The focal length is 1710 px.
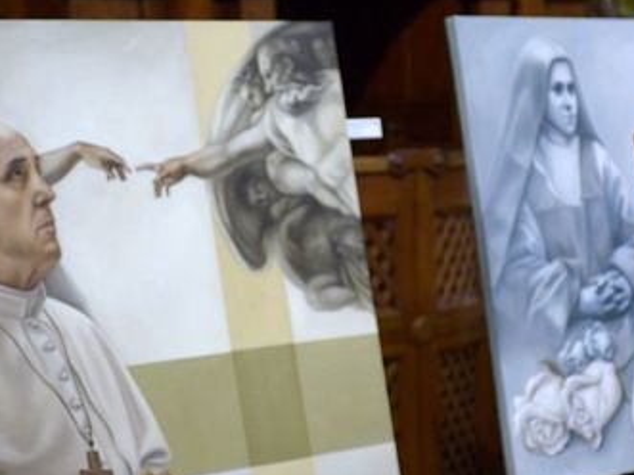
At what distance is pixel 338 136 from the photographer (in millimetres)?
3415

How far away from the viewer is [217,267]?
125 inches

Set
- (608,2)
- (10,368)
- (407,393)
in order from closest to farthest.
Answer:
(10,368), (407,393), (608,2)

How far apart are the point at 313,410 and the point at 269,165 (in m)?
0.48

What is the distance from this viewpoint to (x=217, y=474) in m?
3.07

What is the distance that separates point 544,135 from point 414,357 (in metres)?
0.77

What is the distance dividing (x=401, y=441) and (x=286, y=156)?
1070mm

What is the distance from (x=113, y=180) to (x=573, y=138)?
1087 millimetres

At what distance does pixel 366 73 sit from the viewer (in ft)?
17.3

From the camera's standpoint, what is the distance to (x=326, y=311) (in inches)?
130

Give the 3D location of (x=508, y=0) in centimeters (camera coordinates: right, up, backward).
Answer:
(50, 62, -447)

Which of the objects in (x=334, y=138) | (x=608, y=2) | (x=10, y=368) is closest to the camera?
(x=10, y=368)

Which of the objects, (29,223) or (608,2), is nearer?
(29,223)

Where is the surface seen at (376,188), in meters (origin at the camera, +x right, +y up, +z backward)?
(0.14, 0.12, -4.06)

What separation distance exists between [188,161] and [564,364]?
3.06 feet

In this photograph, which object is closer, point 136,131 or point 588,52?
point 136,131

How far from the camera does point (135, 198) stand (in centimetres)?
310

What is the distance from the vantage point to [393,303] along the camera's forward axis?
4121mm

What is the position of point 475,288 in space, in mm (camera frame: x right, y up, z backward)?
(403, -129, -4328)

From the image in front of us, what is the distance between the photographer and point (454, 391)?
4257 mm

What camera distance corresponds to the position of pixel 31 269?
117 inches

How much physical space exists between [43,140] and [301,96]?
1.93 feet

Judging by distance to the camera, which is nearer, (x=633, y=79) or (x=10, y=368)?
(x=10, y=368)
